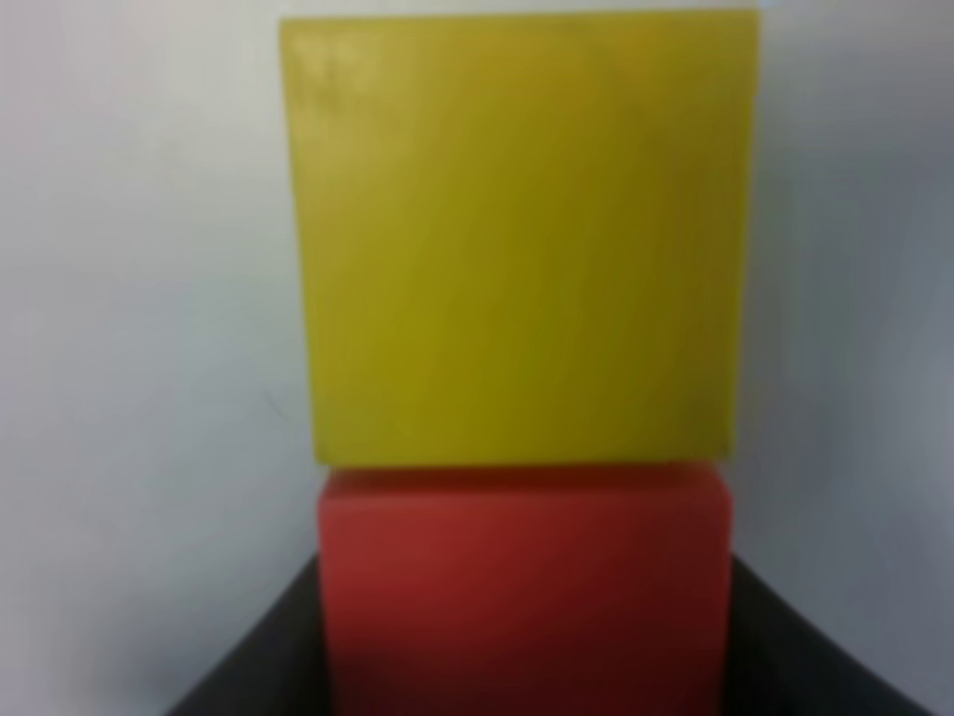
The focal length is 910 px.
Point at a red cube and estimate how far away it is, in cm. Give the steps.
Position in the image: (523, 583)
Opposite edges: (322, 590), (726, 590)
Size in the image = 726 - 322 = 404 px
Real size ≈ 4.3 cm
Depth = focal length · real size / size in the image = 910 · 4.3 / 404 = 9.7 cm
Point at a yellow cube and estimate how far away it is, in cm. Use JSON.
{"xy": [523, 239], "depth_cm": 8.7}
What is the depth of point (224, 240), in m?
0.113
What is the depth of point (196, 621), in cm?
9.8
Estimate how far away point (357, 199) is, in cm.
8.6
